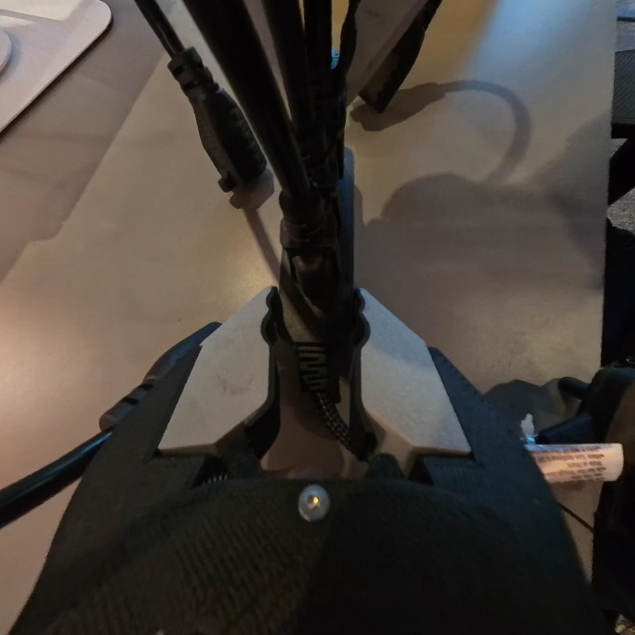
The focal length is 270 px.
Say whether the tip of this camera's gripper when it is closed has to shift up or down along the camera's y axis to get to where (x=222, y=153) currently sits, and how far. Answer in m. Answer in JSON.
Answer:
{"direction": "up", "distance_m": 0.080}

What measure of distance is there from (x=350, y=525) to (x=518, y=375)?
0.444 ft

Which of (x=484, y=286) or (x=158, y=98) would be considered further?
(x=158, y=98)

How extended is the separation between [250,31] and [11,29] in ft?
1.27

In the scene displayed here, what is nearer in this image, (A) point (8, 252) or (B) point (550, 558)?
(B) point (550, 558)

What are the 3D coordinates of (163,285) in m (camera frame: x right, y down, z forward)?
(-0.096, -0.020, 0.167)

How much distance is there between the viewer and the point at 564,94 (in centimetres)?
18.2

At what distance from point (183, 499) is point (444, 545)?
0.154 feet

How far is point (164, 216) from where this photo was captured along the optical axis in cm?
18.0

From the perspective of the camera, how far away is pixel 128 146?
0.20m

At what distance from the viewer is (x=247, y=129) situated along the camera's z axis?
15.7cm

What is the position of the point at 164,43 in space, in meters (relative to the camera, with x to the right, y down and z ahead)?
(-0.069, -0.123, 0.120)

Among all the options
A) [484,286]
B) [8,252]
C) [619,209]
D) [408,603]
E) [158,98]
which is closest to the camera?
[408,603]

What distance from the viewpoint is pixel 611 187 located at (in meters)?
0.35

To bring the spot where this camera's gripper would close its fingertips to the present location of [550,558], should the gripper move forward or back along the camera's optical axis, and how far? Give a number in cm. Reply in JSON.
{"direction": "back", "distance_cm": 10.6}

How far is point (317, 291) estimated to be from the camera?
0.12m

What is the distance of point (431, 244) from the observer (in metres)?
0.16

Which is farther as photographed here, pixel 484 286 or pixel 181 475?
pixel 484 286

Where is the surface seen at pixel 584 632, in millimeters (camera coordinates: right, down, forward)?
(39, 46, 39)

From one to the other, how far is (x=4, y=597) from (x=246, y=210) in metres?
0.24

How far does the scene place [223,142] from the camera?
0.15 meters

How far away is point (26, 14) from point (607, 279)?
579 mm

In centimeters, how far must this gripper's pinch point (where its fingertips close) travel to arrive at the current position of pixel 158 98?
20.8

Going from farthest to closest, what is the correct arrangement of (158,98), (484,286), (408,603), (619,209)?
(619,209)
(158,98)
(484,286)
(408,603)

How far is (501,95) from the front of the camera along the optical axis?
18.6 cm

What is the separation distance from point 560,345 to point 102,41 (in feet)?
1.36

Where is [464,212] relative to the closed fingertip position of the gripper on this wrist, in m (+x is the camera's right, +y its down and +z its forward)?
(0.092, -0.050, 0.013)
